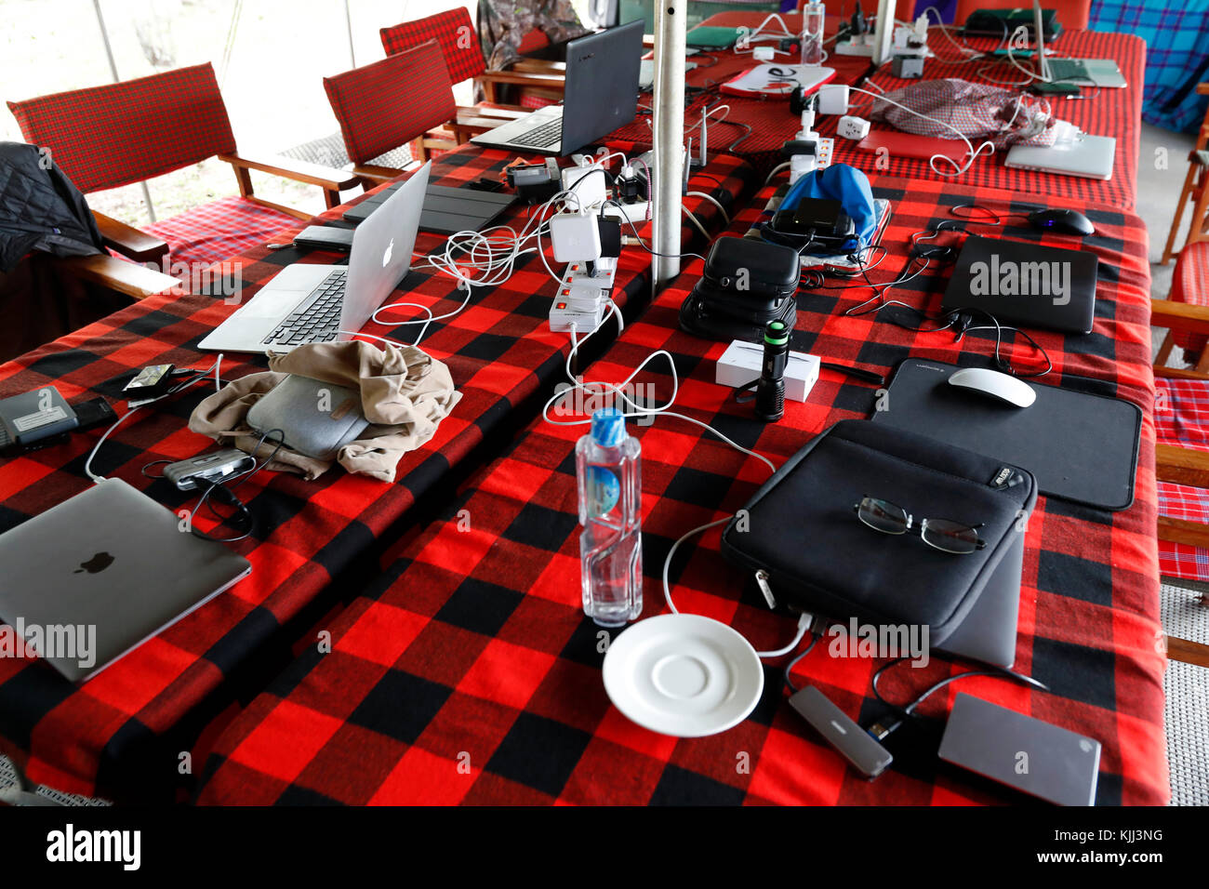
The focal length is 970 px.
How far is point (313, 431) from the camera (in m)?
1.083
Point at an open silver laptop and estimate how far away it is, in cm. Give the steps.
Pixel: (329, 285)
Edge pixels: (216, 351), (431, 165)
Apparent span = √((431 − 216)² + (351 − 165)²) = 284 px
Real span ≈ 39.1 cm
Depth = focal length × real span / apparent span = 970 × 39.1 / 284 = 133.5 cm
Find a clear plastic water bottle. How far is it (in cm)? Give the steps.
Pixel: (609, 519)
Edge pixels: (607, 407), (615, 626)
Apparent span = √((615 − 607)² + (626 − 407)²) = 219 px
Real span ≈ 20.7 cm
Depth = focal length × real span / apparent span = 970 × 20.7 / 219 = 91.7 cm
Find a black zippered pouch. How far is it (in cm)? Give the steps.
Pixel: (865, 555)
Edge pixels: (722, 536), (1027, 519)
Apparent span = √((1027 − 722)² + (536 − 519)²) = 305 px
Real span ≈ 29.3 cm
Depth = focal length × real span / apparent span = 970 × 29.3 / 305 = 93.2 cm
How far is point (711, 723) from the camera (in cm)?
81.9
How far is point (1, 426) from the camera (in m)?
1.131
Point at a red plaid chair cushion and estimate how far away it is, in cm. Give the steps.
Pixel: (129, 127)
Edge pixels: (25, 139), (226, 115)
Apparent span = √((226 − 25)² + (139 − 115)²) = 202 px
Real span ≈ 42.1 cm
Depth = focal length × real span / apparent span = 970 × 42.1 / 202 = 202.2 cm
